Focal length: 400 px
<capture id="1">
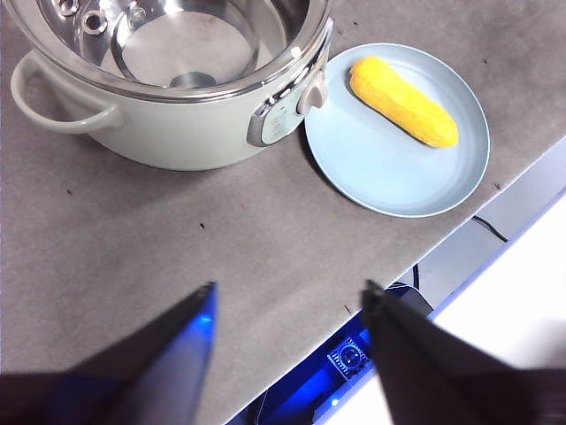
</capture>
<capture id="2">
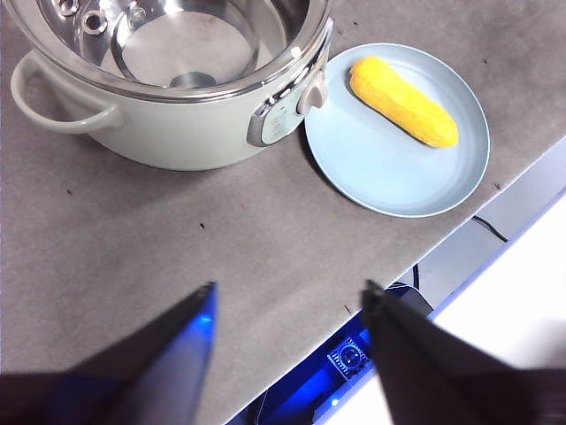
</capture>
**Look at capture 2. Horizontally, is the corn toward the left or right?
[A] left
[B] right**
[B] right

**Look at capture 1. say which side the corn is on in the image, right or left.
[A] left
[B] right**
[B] right

